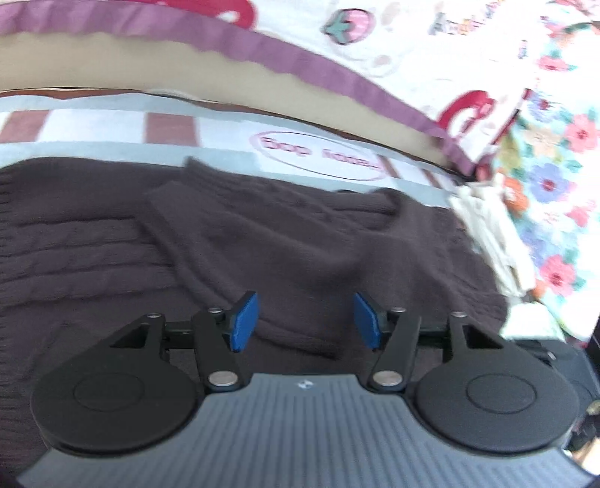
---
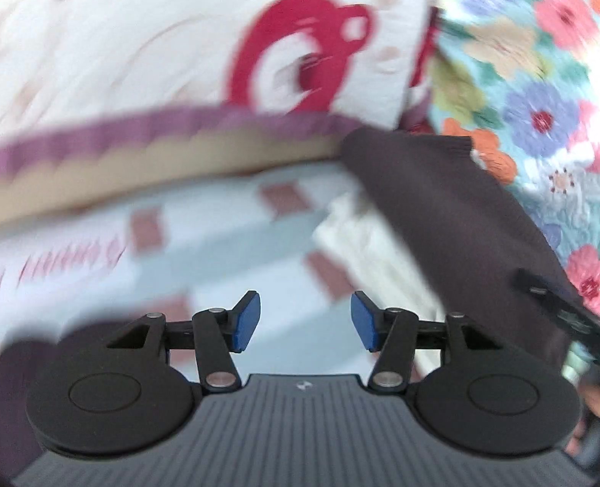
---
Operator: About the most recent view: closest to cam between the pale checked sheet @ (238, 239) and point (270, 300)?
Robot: Point (270, 300).
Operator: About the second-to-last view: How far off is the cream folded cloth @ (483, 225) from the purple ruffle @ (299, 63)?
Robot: 544 millimeters.
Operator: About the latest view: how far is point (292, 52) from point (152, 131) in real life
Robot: 183 millimeters.
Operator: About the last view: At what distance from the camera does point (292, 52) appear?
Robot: 277 millimeters.
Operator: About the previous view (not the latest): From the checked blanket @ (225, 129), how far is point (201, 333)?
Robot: 305 millimeters.
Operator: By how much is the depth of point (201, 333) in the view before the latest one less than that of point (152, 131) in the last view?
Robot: 185 millimeters.
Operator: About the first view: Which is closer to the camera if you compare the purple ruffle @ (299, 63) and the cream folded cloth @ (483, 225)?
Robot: The purple ruffle.
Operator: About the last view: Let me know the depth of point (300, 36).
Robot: 268 millimeters.
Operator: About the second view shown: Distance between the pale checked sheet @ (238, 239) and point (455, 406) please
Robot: 297 millimeters.
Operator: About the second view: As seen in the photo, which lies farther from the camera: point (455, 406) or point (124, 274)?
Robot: Point (124, 274).
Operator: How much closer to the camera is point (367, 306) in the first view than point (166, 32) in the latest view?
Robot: 82 millimeters.
